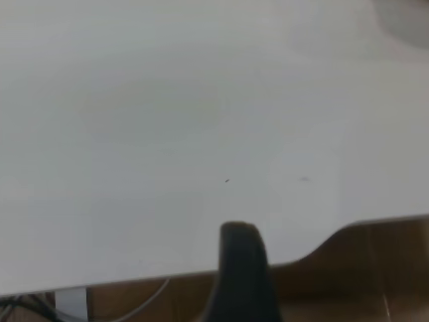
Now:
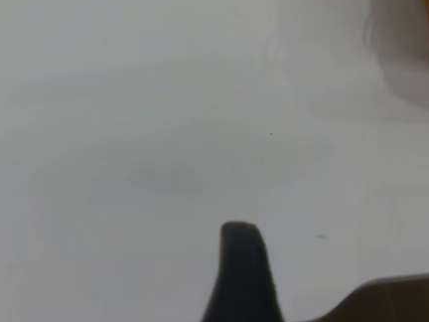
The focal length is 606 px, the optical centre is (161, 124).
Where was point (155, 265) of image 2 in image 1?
[137, 208]
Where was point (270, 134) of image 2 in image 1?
[257, 73]
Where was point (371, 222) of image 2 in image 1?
[356, 163]
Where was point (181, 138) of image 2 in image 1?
[164, 77]
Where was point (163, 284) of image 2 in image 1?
[145, 226]
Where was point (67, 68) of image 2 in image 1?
[43, 0]
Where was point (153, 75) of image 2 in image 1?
[135, 9]
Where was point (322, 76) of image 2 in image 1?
[312, 11]
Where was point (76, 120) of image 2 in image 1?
[55, 57]
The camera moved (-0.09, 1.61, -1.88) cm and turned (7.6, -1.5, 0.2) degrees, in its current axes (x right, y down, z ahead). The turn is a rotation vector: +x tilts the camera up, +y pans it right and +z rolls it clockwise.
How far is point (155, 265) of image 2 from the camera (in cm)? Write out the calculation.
In image 1: (137, 208)
Lens distortion: small
Corrected for the turn = (137, 208) rotated by (-7.6, 1.5, -0.2) degrees = (153, 292)
Disparity in y = 292 - 265 = 27 px
Pixels from centre = 292 - 124 = 168 px
Depth = (focal length · move down - pixels from centre · move ahead) / disparity = (606 · 1.61 - 168 · (-1.88)) / 27 = (975.66 - (-315.84)) / 27 = 1291.5 / 27 = 47.8 cm
